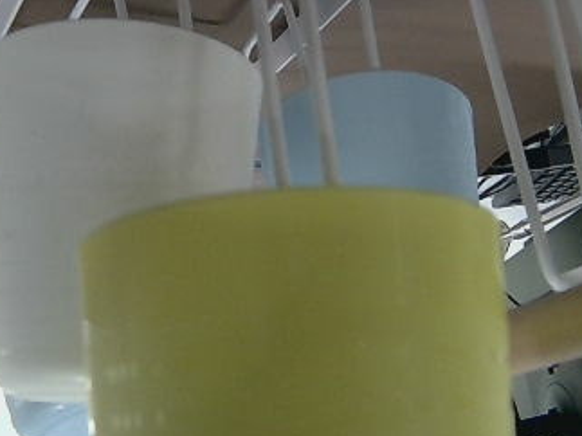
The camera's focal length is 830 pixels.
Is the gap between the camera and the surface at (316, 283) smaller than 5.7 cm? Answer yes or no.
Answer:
no
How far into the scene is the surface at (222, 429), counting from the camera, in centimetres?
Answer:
approx. 10.7 cm
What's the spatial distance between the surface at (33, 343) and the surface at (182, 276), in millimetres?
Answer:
approx. 81 mm
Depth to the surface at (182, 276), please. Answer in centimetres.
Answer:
approx. 11.0 cm
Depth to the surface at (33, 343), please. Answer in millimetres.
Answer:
approx. 176 mm
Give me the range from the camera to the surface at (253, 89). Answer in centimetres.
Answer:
approx. 21.2 cm
